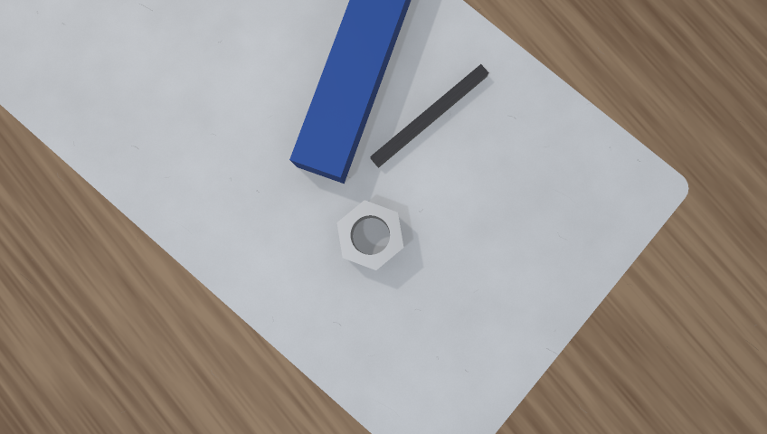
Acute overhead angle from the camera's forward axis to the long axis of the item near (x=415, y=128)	54 deg
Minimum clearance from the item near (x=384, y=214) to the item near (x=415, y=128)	25 millimetres
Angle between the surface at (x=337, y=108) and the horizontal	0 deg
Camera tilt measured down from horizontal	85 deg
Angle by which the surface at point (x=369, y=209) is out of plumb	90 deg
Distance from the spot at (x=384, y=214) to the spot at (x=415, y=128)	63 millimetres
